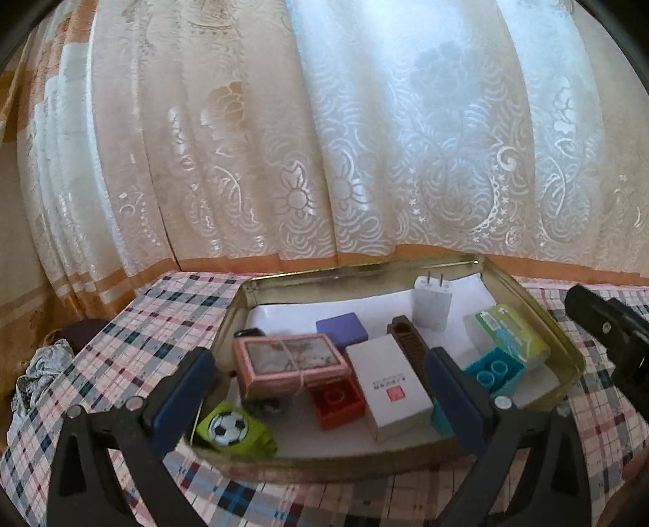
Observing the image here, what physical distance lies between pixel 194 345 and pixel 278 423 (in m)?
0.15

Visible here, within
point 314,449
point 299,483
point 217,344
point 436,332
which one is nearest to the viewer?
point 299,483

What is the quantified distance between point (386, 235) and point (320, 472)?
0.886 feet

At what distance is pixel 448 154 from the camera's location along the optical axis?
0.842 ft

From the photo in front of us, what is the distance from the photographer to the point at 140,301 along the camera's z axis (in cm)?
35.8

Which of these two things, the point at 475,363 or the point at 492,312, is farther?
the point at 492,312

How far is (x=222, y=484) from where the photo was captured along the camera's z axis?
0.11 m

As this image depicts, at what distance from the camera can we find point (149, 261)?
43.4 centimetres

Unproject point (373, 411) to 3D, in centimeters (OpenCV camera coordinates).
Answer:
(3.1, 9.3, 13.7)

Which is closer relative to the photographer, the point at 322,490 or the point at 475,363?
the point at 322,490

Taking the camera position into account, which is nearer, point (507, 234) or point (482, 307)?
point (482, 307)

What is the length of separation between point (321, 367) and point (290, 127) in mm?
254

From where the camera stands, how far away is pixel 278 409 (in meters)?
0.14

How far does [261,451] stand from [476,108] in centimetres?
36.6

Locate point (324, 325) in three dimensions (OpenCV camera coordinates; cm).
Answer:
(0.0, 5.7, 22.9)

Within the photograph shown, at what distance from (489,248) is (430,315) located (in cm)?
14.6

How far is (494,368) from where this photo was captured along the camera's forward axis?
134mm

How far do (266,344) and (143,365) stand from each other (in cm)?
19.8

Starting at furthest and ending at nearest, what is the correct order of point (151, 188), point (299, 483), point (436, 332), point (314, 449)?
1. point (151, 188)
2. point (436, 332)
3. point (314, 449)
4. point (299, 483)

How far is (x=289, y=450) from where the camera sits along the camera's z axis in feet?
0.45

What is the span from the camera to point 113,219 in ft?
1.20

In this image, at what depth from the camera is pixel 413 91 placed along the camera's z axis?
0.799ft

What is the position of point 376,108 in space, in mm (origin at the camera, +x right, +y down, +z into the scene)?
(61, -182, 251)
